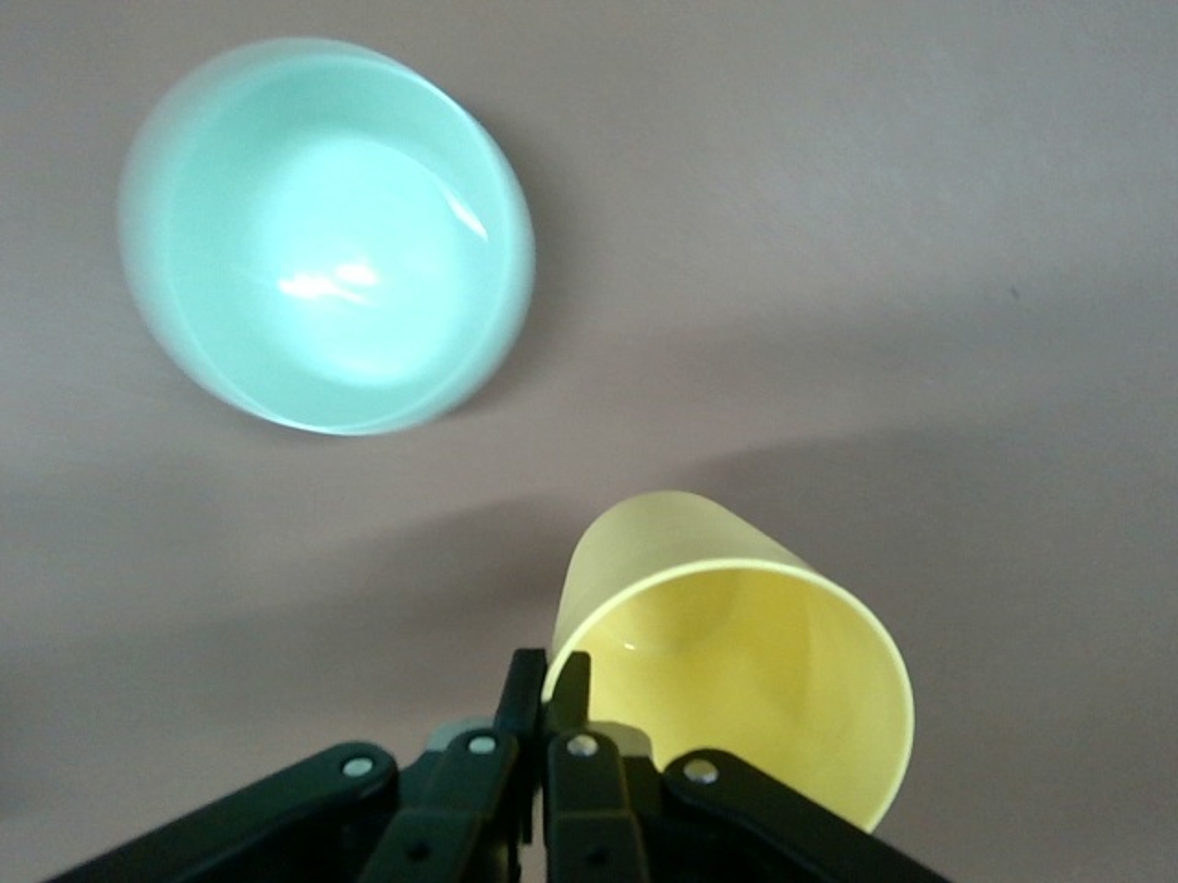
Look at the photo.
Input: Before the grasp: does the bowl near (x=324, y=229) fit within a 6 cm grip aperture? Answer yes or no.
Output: no
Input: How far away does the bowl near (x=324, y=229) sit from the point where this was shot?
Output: 26.4 cm
